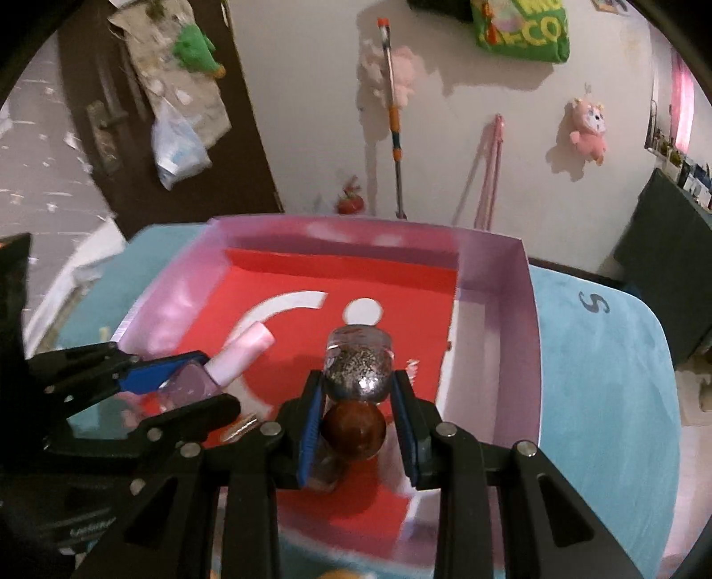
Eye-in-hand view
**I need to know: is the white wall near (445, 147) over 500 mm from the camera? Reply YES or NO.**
YES.

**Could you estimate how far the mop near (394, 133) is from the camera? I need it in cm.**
Maybe 80.7 cm.

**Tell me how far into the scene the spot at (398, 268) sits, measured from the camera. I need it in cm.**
Depth: 23.5 cm.

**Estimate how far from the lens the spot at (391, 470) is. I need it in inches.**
It's 5.4 in away.

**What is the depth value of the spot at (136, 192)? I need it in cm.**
About 60.6 cm.

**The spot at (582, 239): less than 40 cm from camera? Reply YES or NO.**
NO.

